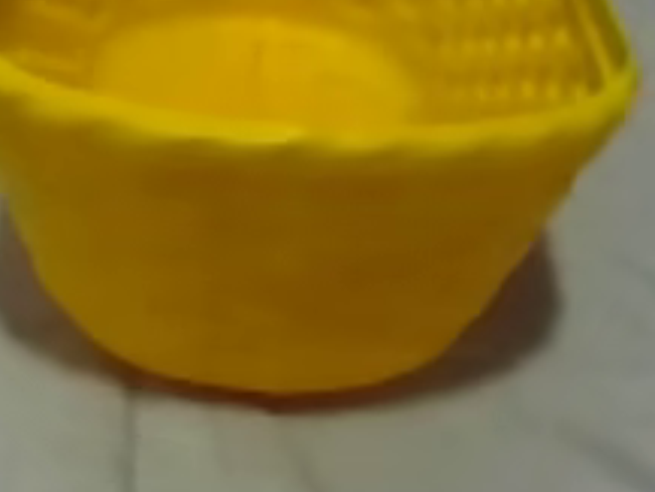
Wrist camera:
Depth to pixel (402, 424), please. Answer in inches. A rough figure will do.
14

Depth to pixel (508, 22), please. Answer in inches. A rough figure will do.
16

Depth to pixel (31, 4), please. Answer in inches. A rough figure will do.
14

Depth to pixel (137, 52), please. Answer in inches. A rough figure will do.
18

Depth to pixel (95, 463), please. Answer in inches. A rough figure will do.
13

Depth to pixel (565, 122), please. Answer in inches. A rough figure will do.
11

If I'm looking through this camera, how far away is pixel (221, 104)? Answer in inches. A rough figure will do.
17

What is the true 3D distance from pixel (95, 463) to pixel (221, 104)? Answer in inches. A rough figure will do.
6

